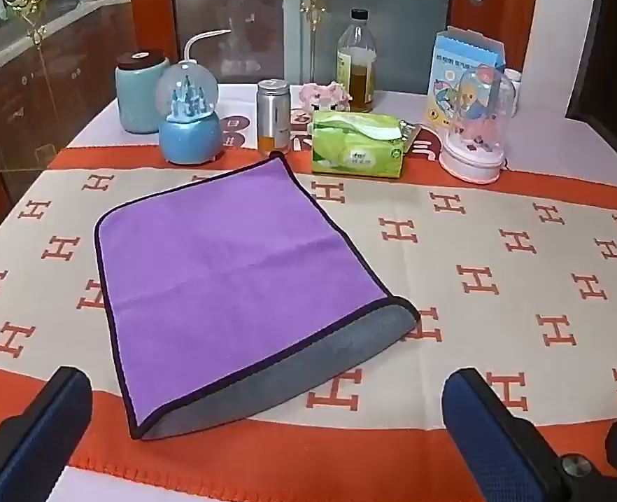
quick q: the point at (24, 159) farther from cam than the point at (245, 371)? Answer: yes
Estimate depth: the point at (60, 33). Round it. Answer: 85 cm
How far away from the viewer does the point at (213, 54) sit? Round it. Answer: 90 cm
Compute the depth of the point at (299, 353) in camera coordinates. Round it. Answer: 39 cm
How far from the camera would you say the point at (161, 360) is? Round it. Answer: 39 cm
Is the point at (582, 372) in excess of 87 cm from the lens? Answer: no
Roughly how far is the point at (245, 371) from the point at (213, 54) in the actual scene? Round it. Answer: 80 cm
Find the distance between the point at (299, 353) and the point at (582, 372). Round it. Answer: 32 cm
